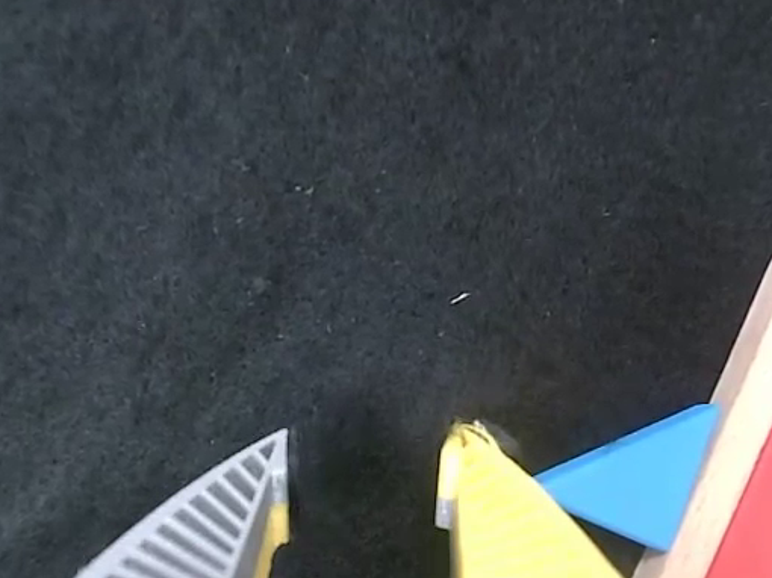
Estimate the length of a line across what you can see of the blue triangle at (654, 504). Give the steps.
True size ≈ 2.5 cm
Edge pixels: (624, 435), (671, 543)
Apparent size = √((671 − 624)² + (543 − 435)²) = 118 px
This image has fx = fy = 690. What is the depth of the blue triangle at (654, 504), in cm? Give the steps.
Distance = focal length × true size / apparent size = 690 × 2.5 / 118 = 14.6 cm
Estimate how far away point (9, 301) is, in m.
0.141
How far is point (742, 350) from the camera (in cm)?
15.4
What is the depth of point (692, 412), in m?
0.149
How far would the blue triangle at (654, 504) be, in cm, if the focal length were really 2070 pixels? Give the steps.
Distance = focal length × true size / apparent size = 2070 × 2.5 / 118 = 43.9 cm
